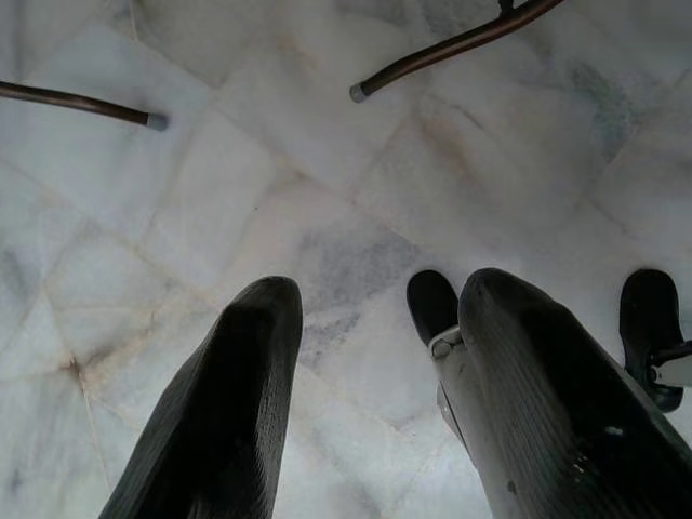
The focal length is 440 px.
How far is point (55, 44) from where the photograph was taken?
791mm

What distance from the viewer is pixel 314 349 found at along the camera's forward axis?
683mm

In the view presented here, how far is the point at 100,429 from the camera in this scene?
2.395 feet

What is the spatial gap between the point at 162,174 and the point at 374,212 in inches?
14.06

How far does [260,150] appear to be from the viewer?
0.702 metres

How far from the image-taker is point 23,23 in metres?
0.810

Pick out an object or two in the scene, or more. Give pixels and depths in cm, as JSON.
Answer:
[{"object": "floor", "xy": [358, 185], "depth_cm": 68.1}]

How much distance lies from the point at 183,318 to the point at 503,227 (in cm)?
52.2

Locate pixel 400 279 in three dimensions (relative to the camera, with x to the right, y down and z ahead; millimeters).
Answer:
(78, 27, 670)

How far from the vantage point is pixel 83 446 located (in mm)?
734

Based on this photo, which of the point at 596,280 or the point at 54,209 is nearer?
the point at 596,280

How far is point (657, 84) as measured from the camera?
0.632 m

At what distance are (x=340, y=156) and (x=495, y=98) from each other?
0.251 meters

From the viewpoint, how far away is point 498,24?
51.4cm

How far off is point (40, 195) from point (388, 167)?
0.603 meters

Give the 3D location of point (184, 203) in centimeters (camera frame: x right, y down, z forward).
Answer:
(-27.0, -9.5, 71.6)
